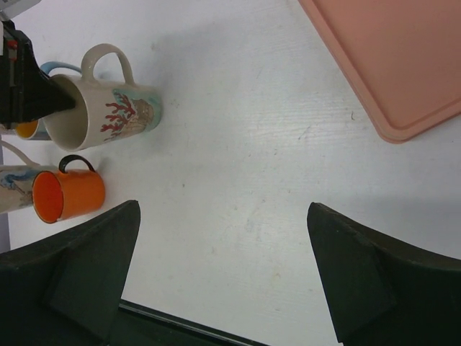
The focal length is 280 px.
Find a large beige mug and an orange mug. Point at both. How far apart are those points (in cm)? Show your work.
Large beige mug: pixel (112, 111), depth ≈ 35.7 cm
Orange mug: pixel (65, 194), depth ≈ 44.6 cm
Gap across the image ≈ 16.0 cm
Depth gap = 44.6 - 35.7 = 8.9 cm
Total distance = √(gap across the image² + depth gap²) = √(16.0² + 8.9²) = 18.3 cm
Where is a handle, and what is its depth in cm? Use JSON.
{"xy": [103, 50], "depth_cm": 34.5}
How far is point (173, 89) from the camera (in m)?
0.434
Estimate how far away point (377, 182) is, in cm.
31.9
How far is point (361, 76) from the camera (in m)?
0.307
